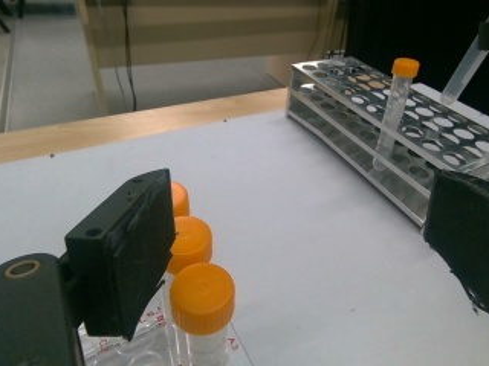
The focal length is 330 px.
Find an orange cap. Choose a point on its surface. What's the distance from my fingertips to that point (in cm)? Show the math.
Where the fingertips would meet: at (295, 189), depth ≈ 11.2 cm
Orange cap: at (202, 292), depth ≈ 10.5 cm
Forward = object depth - fingertip depth = 10.5 - 11.2 = -0.7 cm
Right of the fingertips ≈ -3.0 cm
Down from the fingertips ≈ 3.3 cm
Straight-line distance = √(forward² + right² + down²) = √((-0.7)² + (-3.0)² + 3.3²) = 4.5 cm
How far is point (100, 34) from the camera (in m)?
1.313
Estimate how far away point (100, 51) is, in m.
1.356
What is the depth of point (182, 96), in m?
2.029
